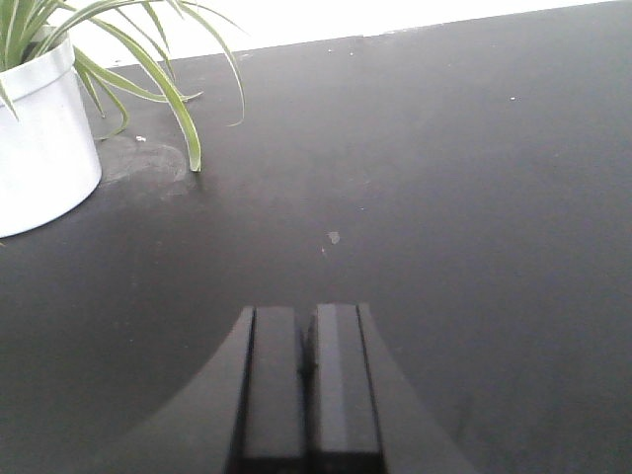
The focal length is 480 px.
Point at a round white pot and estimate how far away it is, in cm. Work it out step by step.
Pixel: (49, 160)
Edge pixels: (50, 51), (50, 220)
Span in pixels = 220 - 51 = 169 px
Real span ≈ 14.0 cm
Distance = focal length · real span / span in pixels = 480 · 14.0 / 169 = 39.8 cm
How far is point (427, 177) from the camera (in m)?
0.398
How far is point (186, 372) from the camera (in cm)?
27.5
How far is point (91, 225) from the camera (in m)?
0.406
